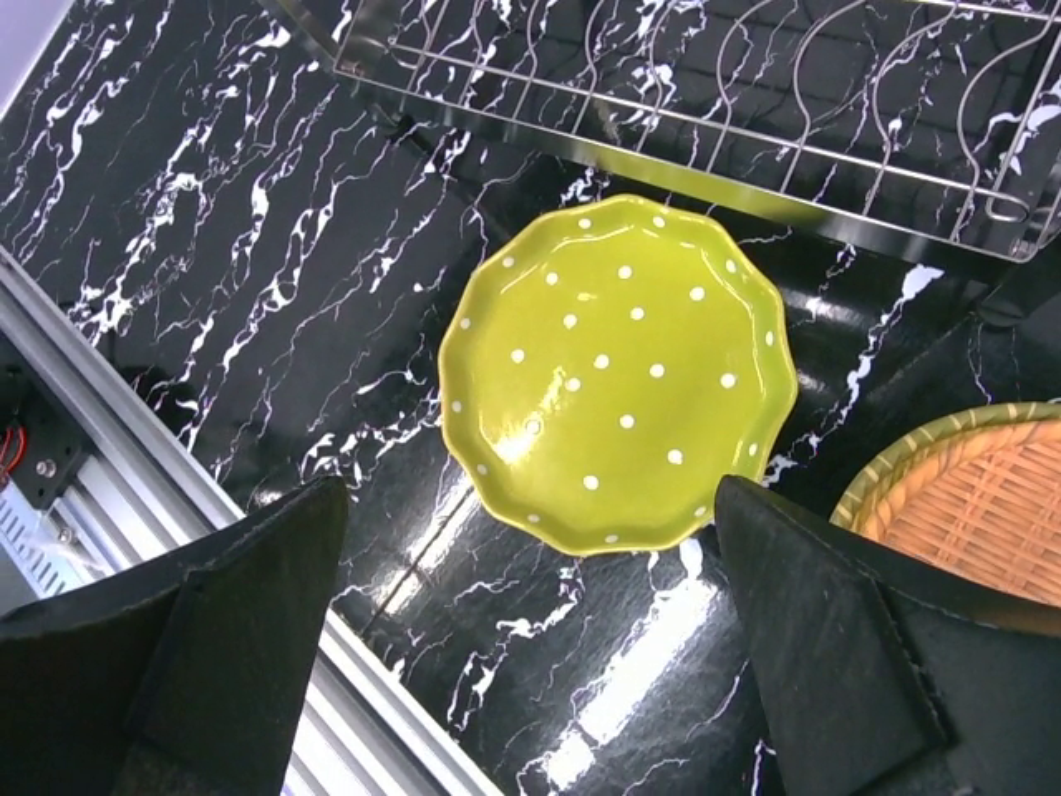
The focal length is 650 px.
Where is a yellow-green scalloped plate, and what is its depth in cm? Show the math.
Location: (617, 372)
Endpoints: (477, 488), (752, 264)
Size in pixels = √((752 - 477)² + (488 - 264)²) = 355 px
True size ≈ 19.0 cm
Distance = focal length · true size / size in pixels = 650 · 19.0 / 355 = 34.8 cm
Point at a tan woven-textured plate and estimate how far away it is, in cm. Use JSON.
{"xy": [970, 506], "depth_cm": 28.4}
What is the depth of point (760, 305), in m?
0.333
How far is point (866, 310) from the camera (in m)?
0.333
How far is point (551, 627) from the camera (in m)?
0.365
